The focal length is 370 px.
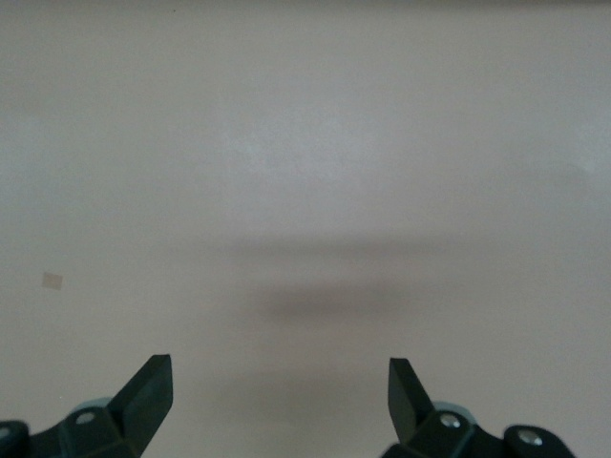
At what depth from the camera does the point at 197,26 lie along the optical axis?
1.749 feet

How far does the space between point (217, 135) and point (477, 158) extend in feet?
1.28

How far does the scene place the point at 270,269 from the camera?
0.57m

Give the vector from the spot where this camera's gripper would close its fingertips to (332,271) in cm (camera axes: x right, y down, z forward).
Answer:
(4.9, 0.3, 40.5)

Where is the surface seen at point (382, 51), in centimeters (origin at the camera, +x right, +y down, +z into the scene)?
(10.8, -26.2, 53.5)

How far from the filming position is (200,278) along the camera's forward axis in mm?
571

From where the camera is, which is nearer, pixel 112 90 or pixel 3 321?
pixel 112 90

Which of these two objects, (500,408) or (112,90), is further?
(500,408)

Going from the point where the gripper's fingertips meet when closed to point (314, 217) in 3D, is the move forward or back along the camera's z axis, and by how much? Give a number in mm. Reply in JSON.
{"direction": "forward", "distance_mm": 396}

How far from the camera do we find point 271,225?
0.56 metres

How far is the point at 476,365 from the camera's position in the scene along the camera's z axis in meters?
0.58

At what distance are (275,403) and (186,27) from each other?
59.0 centimetres

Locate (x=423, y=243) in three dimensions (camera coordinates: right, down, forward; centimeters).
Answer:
(17.6, 2.0, 56.3)

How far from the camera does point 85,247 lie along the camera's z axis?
0.57m

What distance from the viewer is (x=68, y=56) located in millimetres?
539

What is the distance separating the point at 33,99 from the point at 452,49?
0.62 meters

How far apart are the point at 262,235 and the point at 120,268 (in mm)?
227

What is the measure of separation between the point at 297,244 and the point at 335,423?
0.30 meters

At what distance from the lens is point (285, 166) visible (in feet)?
1.81

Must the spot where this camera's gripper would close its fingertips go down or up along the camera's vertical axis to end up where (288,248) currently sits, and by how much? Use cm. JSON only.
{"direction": "up", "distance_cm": 3.2}

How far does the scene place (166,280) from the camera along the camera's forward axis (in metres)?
0.57

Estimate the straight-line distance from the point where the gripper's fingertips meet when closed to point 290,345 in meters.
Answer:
0.43

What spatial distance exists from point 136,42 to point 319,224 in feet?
1.24

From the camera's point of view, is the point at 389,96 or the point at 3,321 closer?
the point at 389,96

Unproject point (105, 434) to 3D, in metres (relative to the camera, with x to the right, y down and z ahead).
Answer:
(-0.055, 0.055, 0.099)
